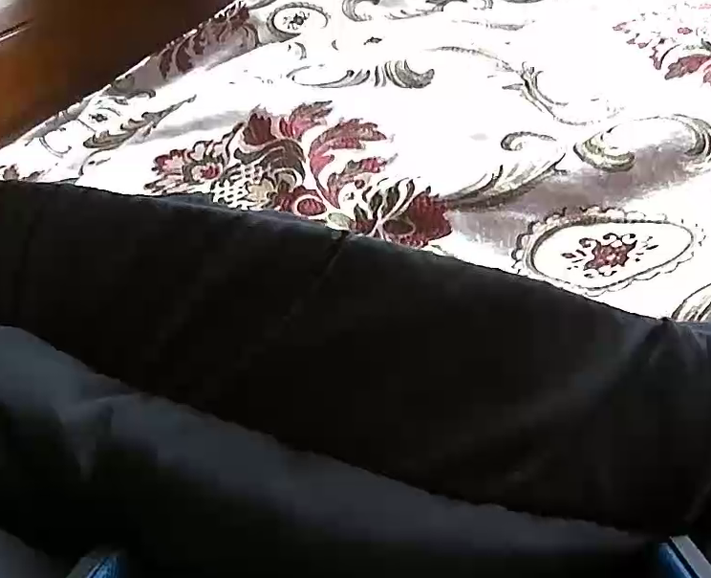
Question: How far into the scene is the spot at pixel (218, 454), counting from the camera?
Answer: 0.121 metres

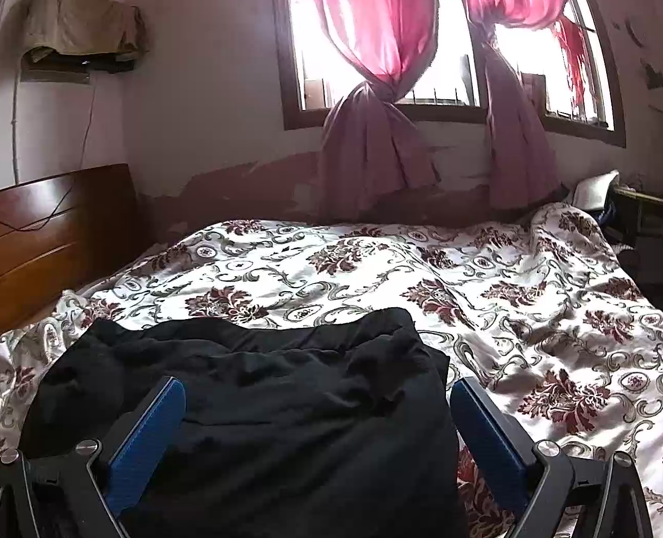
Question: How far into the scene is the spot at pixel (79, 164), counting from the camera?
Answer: 1.204 metres

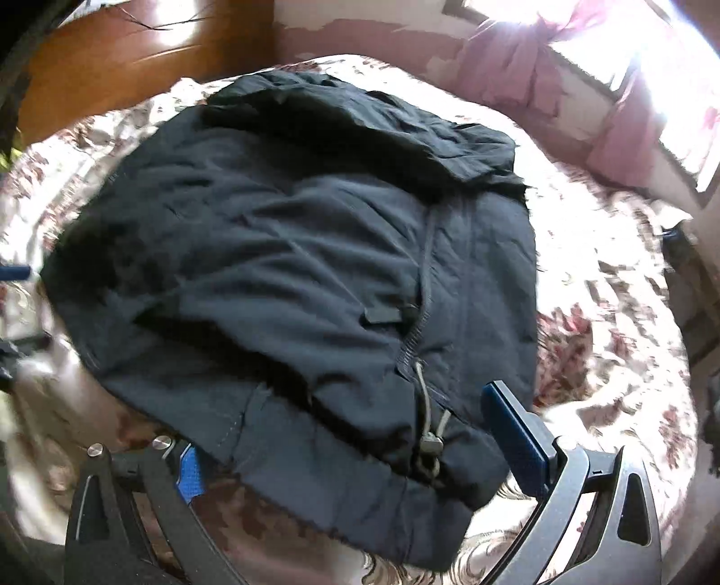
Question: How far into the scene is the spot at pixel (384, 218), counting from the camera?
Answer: 0.216 metres

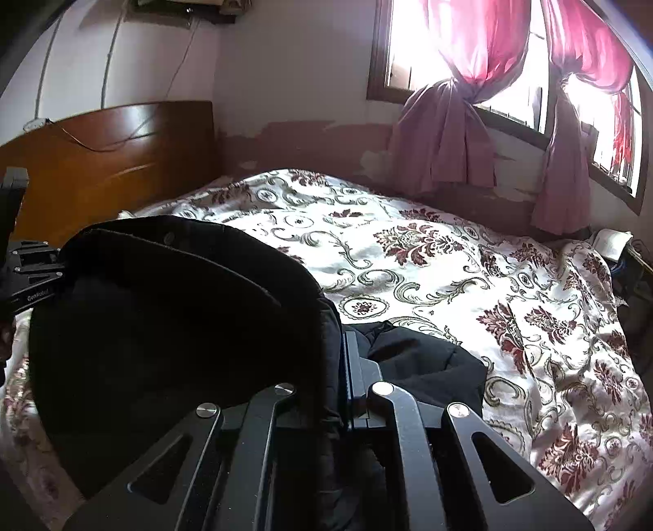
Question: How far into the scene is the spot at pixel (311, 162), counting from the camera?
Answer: 1.282 metres

